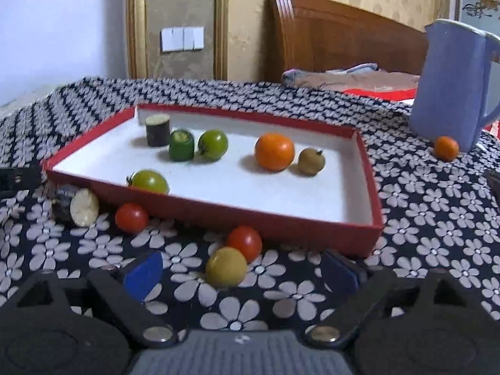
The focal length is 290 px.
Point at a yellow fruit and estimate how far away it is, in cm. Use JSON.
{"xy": [227, 266], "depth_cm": 17.3}
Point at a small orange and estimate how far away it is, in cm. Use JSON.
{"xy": [446, 148], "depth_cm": 35.6}
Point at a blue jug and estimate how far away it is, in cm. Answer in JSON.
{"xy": [451, 107], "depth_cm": 38.9}
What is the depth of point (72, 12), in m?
0.790
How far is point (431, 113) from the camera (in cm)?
42.3
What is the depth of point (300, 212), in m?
0.251
